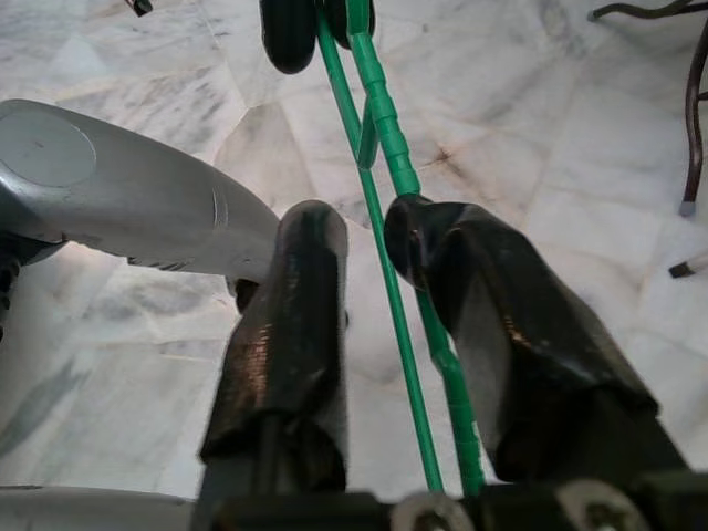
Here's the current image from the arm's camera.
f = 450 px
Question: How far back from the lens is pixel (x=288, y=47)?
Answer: roughly 0.148 m

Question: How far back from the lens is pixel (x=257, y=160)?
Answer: roughly 1.052 m

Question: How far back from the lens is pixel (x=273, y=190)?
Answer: roughly 1.011 m

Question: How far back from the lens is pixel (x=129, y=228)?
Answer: roughly 0.284 m

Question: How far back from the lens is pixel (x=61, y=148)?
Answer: roughly 0.254 m

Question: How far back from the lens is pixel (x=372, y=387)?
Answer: roughly 0.806 m

